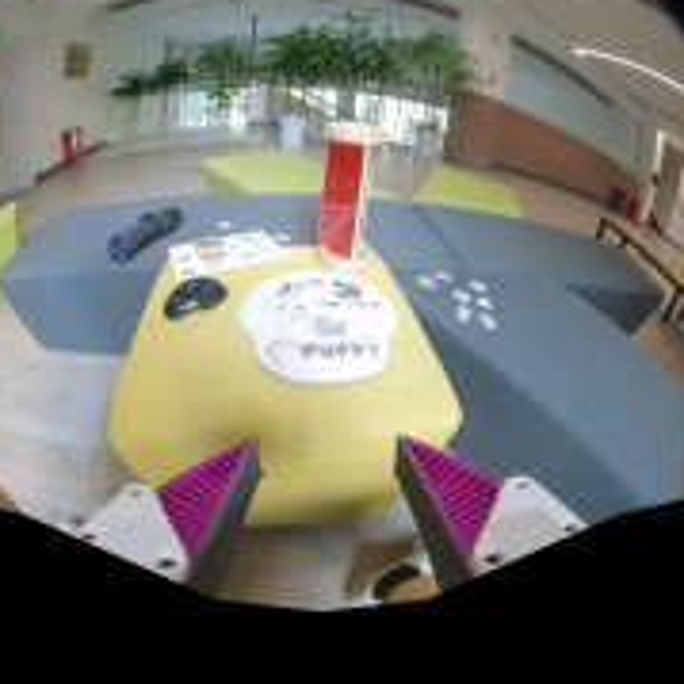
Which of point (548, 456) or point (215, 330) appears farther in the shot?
point (548, 456)

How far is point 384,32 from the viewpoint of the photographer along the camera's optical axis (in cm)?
409.5

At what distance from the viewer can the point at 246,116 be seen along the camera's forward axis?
441.1 cm

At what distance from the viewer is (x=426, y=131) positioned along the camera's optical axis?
12.561 ft

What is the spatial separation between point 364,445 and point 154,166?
359.2 centimetres

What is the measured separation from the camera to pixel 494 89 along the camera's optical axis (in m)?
3.30

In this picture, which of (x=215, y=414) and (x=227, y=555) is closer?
(x=227, y=555)

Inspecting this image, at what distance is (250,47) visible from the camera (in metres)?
3.75

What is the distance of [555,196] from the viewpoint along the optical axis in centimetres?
367.4

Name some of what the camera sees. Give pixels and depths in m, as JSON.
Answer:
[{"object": "grey table", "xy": [85, 265], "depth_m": 0.607}, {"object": "yellow table", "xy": [277, 403], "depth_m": 0.361}, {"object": "black mouse", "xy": [192, 299], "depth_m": 0.442}]

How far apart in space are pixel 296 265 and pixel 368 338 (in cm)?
21.8

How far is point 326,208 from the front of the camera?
538 mm

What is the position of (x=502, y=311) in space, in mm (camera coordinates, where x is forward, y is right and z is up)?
(631, 331, 56)

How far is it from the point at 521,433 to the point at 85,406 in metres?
1.07

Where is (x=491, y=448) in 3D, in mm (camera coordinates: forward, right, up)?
(596, 297, -218)

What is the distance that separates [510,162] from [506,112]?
2.742ft

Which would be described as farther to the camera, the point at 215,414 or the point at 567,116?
the point at 567,116

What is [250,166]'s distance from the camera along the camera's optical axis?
1.26 m
